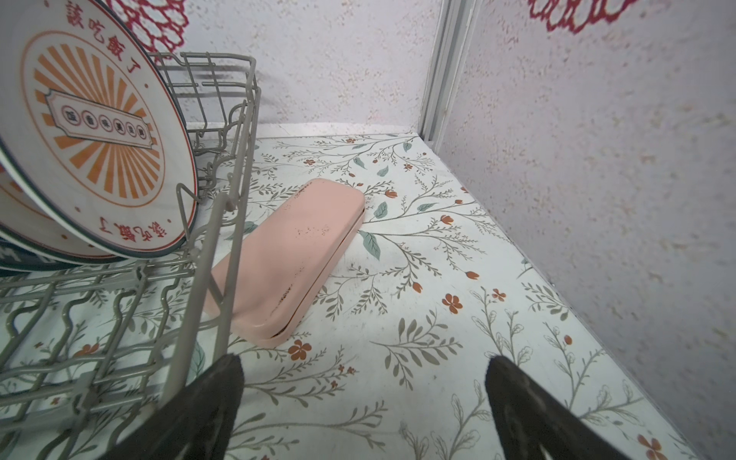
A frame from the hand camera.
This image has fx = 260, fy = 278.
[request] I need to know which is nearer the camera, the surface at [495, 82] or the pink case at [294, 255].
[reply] the pink case at [294, 255]
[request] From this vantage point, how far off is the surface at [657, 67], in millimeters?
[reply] approx. 200 millimeters
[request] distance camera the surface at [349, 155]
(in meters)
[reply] approx. 0.390 meters
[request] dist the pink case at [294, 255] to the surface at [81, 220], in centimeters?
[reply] approx. 12.2 centimeters
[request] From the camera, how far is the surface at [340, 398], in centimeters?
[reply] approx. 16.1 centimeters
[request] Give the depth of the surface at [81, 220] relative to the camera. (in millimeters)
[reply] approx. 147 millimeters
